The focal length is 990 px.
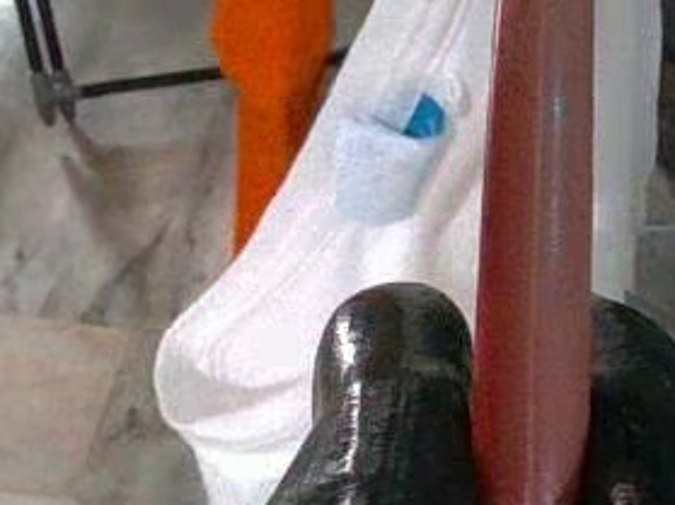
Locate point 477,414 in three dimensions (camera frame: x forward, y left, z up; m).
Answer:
(0.067, -0.010, -0.011)

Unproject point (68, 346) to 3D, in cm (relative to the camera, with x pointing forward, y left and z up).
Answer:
(104.0, 27.5, -9.8)

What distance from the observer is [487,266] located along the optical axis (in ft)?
0.23

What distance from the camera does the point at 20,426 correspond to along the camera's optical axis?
3.192 ft

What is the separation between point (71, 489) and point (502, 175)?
92.1cm

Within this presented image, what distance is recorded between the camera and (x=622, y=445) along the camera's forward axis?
0.06 m

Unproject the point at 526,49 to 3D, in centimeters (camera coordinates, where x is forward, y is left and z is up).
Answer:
(7.3, -1.4, 1.5)

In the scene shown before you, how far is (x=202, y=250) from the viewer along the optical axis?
1139mm

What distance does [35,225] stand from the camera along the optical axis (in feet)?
3.84

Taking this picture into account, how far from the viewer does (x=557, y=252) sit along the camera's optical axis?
0.07 m

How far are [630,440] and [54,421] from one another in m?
0.97

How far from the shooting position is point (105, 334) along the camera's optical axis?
1.05m

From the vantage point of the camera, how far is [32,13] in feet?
4.20

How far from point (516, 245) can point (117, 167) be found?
121.5cm

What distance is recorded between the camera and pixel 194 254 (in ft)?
3.73

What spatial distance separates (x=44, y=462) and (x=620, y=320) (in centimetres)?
93.7

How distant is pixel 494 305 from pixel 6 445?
0.96 meters
